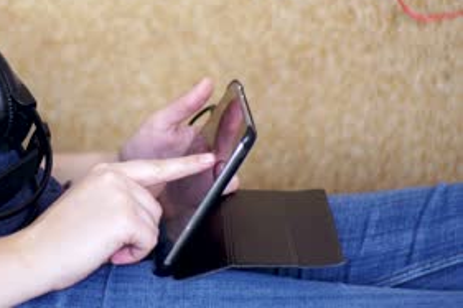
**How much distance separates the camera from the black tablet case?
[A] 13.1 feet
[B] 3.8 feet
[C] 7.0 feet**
[B]

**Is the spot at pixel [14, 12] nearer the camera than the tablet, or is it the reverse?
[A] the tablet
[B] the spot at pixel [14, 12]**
[A]

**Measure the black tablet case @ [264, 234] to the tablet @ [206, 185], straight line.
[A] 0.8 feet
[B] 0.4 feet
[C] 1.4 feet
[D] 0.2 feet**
[D]

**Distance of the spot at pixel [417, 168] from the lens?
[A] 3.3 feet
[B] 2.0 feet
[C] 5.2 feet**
[C]

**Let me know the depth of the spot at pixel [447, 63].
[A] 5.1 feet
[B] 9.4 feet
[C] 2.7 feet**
[A]

